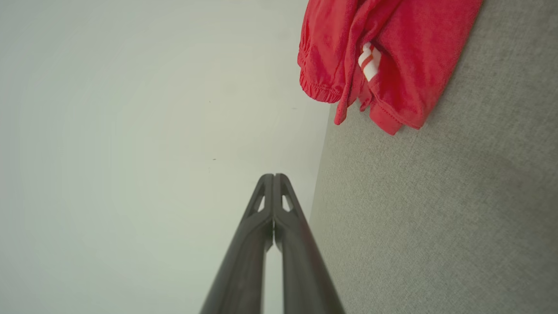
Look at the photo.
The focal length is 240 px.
| closer one (pixel x=195, y=256, pixel x=147, y=79) | pixel x=147, y=79 |
| depth at pixel x=478, y=2 (meters) | 0.116 |
| pixel x=121, y=255 distance from viewpoint (meters) | 0.764 |
| Euclidean distance pixel x=433, y=274 to pixel x=71, y=42 (meters) | 0.676 |
| pixel x=433, y=274 depth (meters) | 0.156 |
| sensor-to-pixel x=136, y=266 distance (meters) | 0.799 |
| pixel x=121, y=255 / pixel x=478, y=2 distance (meters) | 0.976 |
| camera range to pixel x=71, y=42 (meters) | 0.461 |
